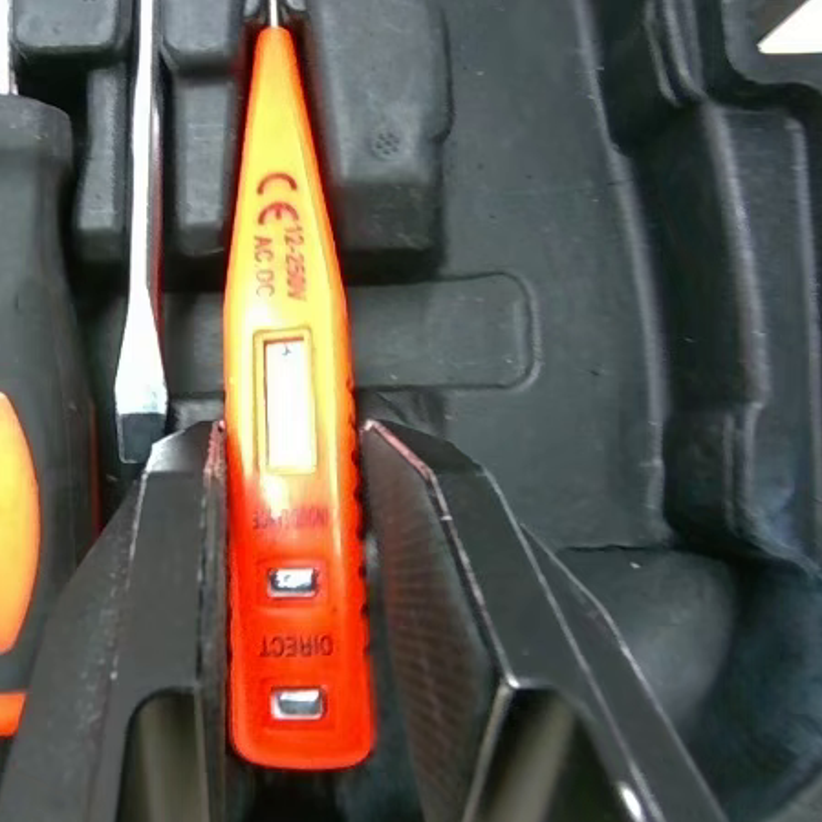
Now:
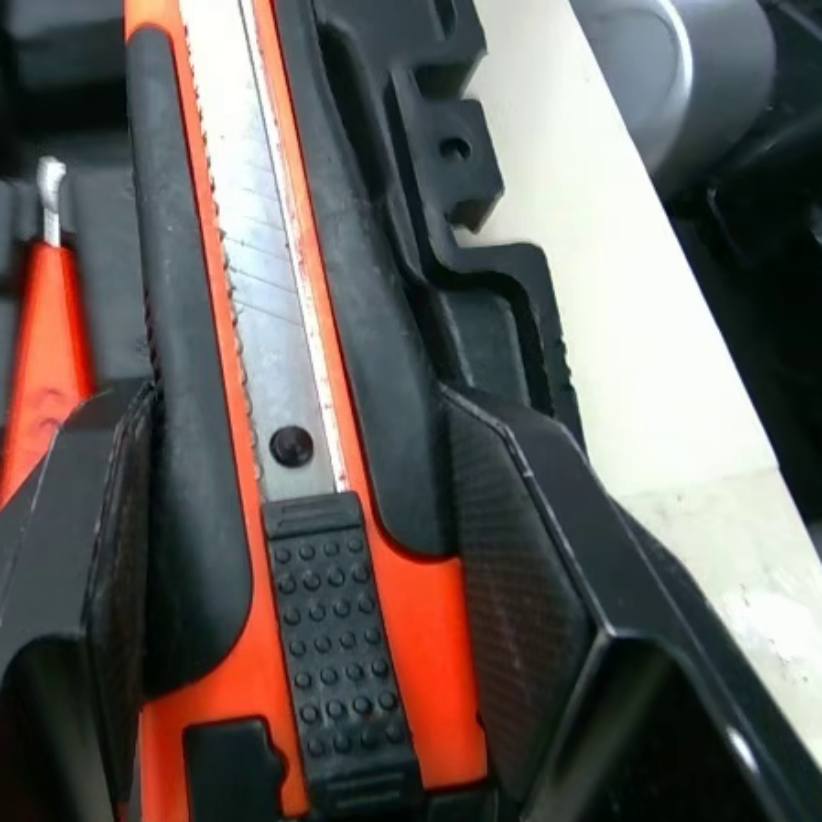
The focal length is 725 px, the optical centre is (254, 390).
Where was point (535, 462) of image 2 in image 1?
on the gripper
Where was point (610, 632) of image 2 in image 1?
on the gripper
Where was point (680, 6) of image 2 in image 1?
out of view
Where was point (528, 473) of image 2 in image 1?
on the gripper
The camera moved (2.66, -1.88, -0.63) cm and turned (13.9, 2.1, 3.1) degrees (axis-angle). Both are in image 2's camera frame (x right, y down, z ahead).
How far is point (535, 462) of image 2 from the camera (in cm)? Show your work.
Same point in image 1: it moves with the camera, so can't triangulate
Estimated depth ≈ 7.1 cm
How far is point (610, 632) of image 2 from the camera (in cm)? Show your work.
Same point in image 1: it moves with the camera, so can't triangulate
Estimated depth ≈ 5.7 cm
